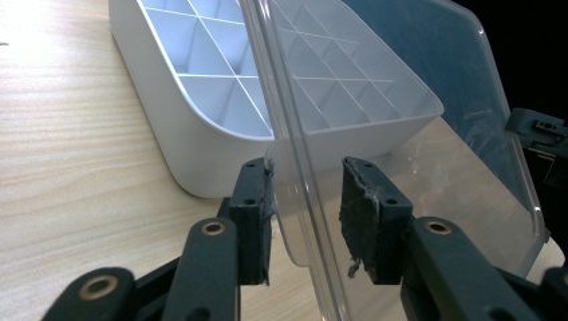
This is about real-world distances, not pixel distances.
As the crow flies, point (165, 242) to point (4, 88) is 0.15m.
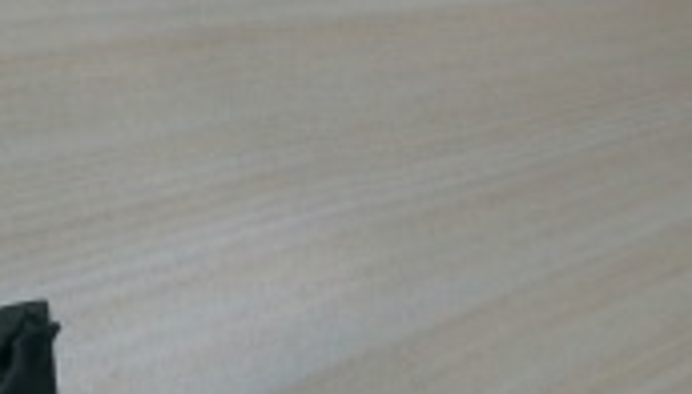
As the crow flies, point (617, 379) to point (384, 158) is 0.07m.
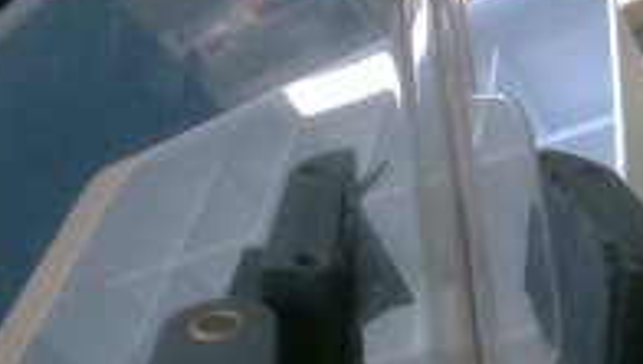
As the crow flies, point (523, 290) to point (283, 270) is 0.04m.
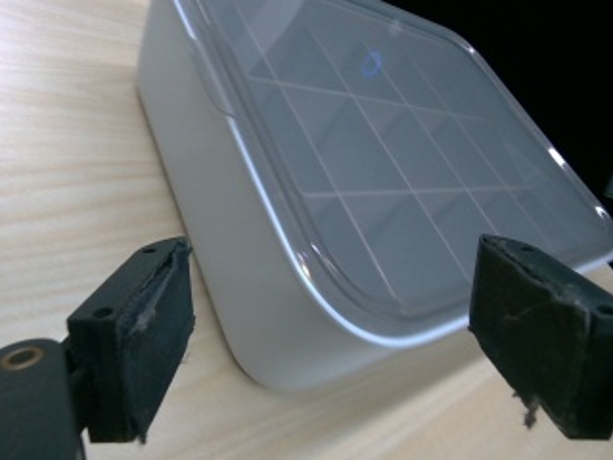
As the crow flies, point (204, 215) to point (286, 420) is 0.10m.
